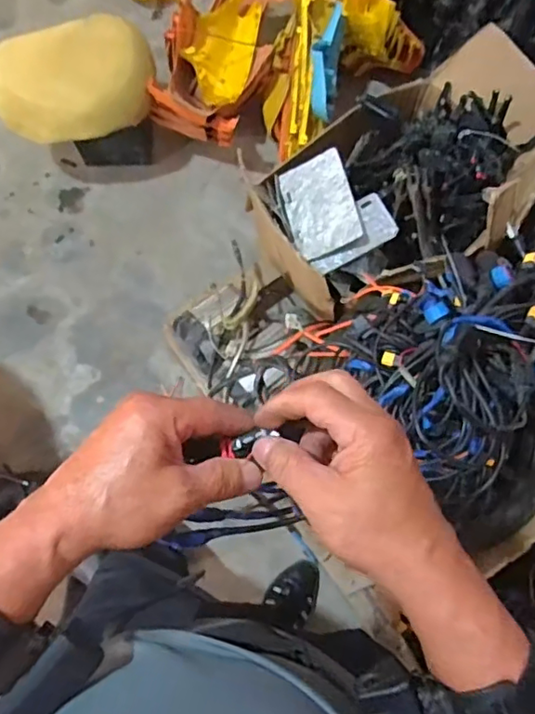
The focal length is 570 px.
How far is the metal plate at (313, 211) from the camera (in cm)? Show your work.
Endpoints: (304, 162), (334, 251)
True size ~ 17.0 cm
Size in the image = sqrt((334 - 304)**2 + (251 - 162)**2) = 94 px
Distance from the camera = focal length * true size / size in the image = 570 * 17.0 / 94 = 103.1 cm
